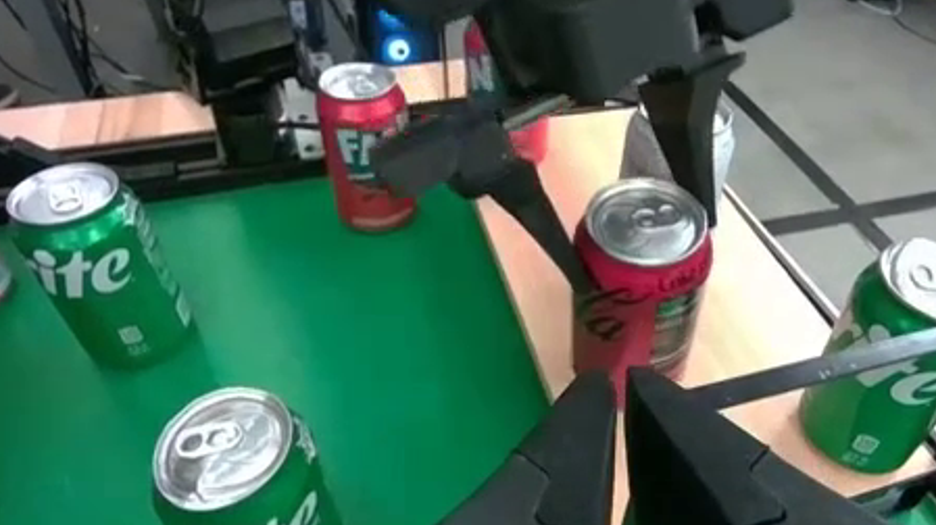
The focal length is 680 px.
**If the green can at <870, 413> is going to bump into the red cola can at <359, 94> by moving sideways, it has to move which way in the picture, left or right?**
left

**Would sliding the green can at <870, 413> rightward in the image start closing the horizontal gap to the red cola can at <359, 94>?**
no

